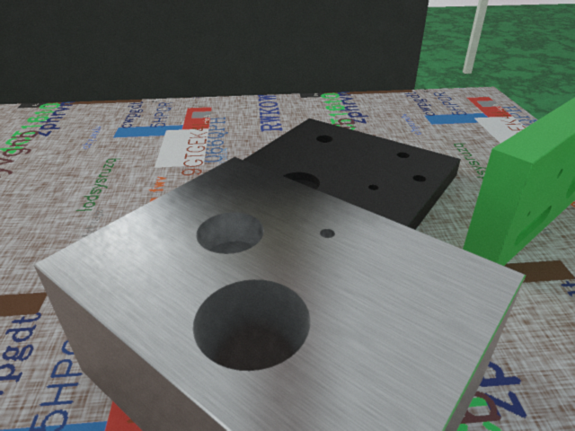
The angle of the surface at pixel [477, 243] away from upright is 0°.
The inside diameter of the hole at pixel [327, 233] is 0.7 cm.
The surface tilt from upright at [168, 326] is 90°.
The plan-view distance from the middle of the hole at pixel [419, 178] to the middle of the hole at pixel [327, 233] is 16.1 cm.
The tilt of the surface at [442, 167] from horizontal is 0°.
